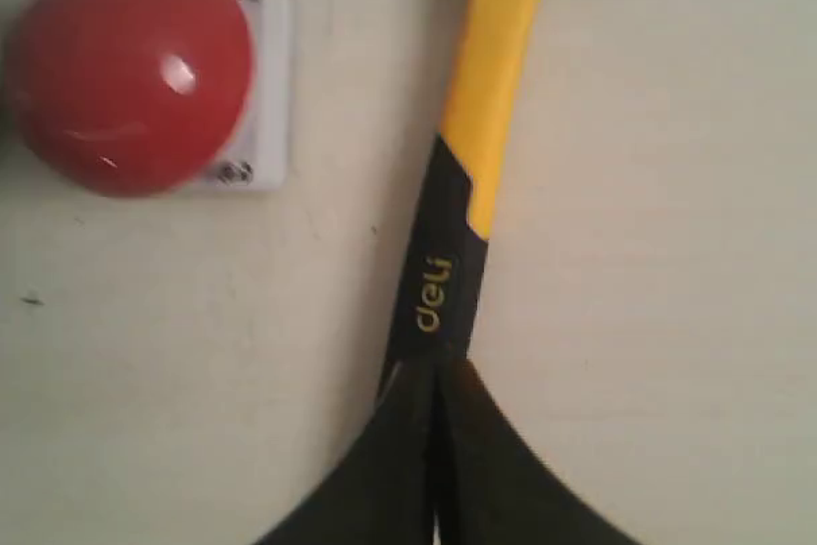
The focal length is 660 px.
After a horizontal mirror of the image, is the black grip found to the right or left of the red button at (130, 74)? -> left
If you index the photo as a matrix with rows counted from the top, does the black grip sit in a later row than the red button at (130, 74)? -> yes
In this photo, which edge of the red button at (130, 74) faces toward the black grip: left or right? -> right
If the picture were flipped upside down, would the black grip be above the red button at (130, 74)? -> yes
